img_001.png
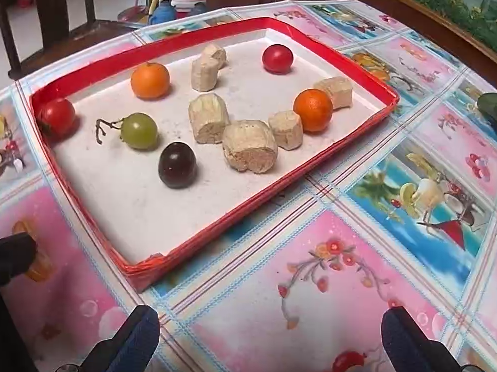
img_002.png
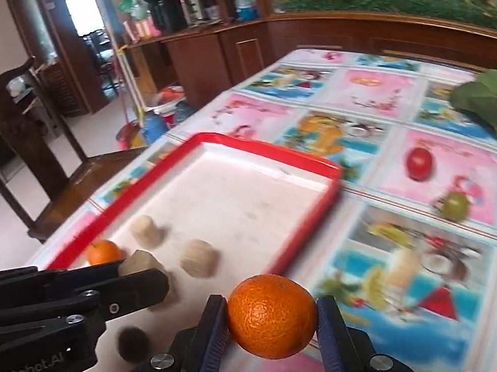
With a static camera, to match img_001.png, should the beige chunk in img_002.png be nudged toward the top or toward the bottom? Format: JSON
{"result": "toward the top"}
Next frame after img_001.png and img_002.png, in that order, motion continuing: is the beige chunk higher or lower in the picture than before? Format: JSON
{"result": "lower"}
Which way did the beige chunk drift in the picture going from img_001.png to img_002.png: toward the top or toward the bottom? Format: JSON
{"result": "toward the bottom"}
